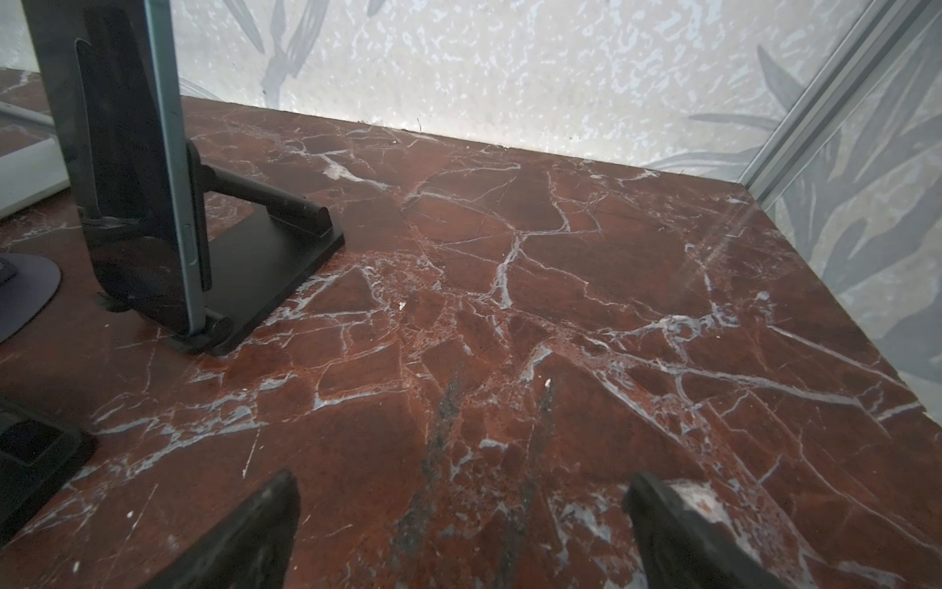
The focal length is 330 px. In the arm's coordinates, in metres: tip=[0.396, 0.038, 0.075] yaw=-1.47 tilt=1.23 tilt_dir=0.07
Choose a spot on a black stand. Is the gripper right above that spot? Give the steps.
Black stand: pixel (271, 256)
Going straight down, the gripper lands at: (441, 537)
Offset right in the picture ≈ -0.121 m
Offset up in the picture ≈ 0.147 m
Picture right, in the arm's axes = (cos(yaw), sin(yaw)) = (cos(-1.47), sin(-1.47)) = (0.101, -0.995)
Picture up, in the arm's axes = (-sin(yaw), cos(yaw)) = (0.995, 0.101)
Move = offset right × picture right + offset up × picture up = -0.121 × (0.101, -0.995) + 0.147 × (0.995, 0.101) = (0.134, 0.135) m
New position = tip + move = (0.396, 0.038) + (0.134, 0.135) = (0.530, 0.173) m
Distance to move = √(0.134² + 0.135²) = 0.190 m
Lined up (within 0.02 m)? 0.190 ≥ 0.02, so no
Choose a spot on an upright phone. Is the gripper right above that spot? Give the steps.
Upright phone: pixel (138, 168)
Going straight down, the gripper lands at: (441, 537)
Offset right in the picture ≈ -0.132 m
Offset up in the picture ≈ 0.102 m
Picture right, in the arm's axes = (cos(yaw), sin(yaw)) = (cos(-1.47), sin(-1.47)) = (0.101, -0.995)
Picture up, in the arm's axes = (-sin(yaw), cos(yaw)) = (0.995, 0.101)
Move = offset right × picture right + offset up × picture up = -0.132 × (0.101, -0.995) + 0.102 × (0.995, 0.101) = (0.088, 0.142) m
New position = tip + move = (0.396, 0.038) + (0.088, 0.142) = (0.484, 0.180) m
Distance to move = √(0.088² + 0.142²) = 0.167 m
Lined up (within 0.02 m)? 0.167 ≥ 0.02, so no
